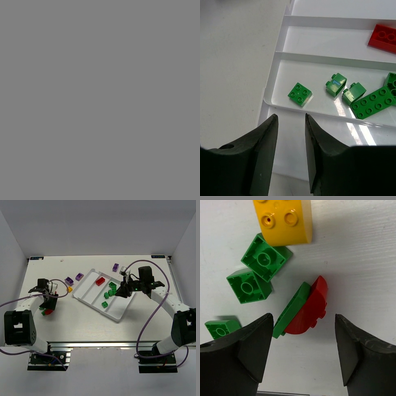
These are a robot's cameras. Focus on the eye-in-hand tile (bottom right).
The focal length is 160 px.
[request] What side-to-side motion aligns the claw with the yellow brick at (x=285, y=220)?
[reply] Left 0.4 inches
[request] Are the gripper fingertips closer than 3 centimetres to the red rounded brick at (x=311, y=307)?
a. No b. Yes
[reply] b.
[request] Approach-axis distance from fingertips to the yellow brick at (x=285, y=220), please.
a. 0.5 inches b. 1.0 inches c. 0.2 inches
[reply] b.
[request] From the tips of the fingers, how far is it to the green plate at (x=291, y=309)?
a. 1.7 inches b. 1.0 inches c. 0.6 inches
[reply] c.
